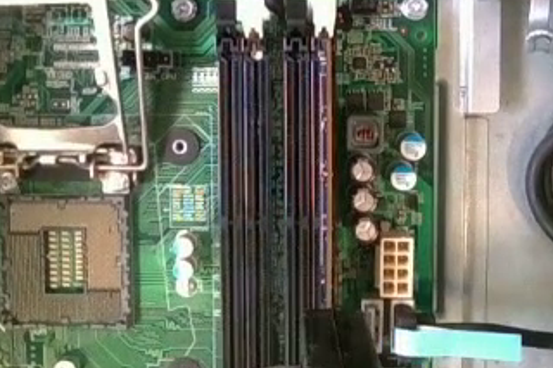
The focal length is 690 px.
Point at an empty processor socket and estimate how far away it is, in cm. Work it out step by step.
Location: (61, 258)
Opposite edges: (2, 261), (127, 261)
Size in the image = 127 - 2 = 125 px
Real size: about 4.0 cm
Depth = focal length * real size / size in the image = 690 * 4.0 / 125 = 22.1 cm
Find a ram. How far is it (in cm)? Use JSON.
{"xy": [308, 182], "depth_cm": 21.0}
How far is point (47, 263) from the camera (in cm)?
22.0
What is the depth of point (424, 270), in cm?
21.7
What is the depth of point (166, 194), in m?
0.218
